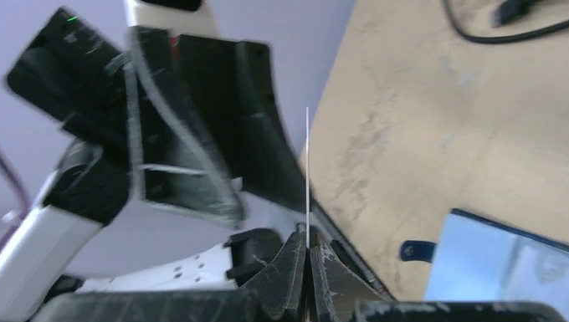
Q1. Could you estimate how far the spot at <421, 240> is from the camera, in centimetres? A rough figure will do. Say it as you would aloud.
A1. Thirty-eight centimetres

Q2. If I'm looking through this camera, how far away is the spot at <174, 104>, in centimetres? A rough figure will do. Say it as you would aloud.
A2. Twenty centimetres

Q3. From the camera, how far is the spot at <392, 180>, in centimetres? A rough figure will do. Say it as you would aloud.
A3. Forty-five centimetres

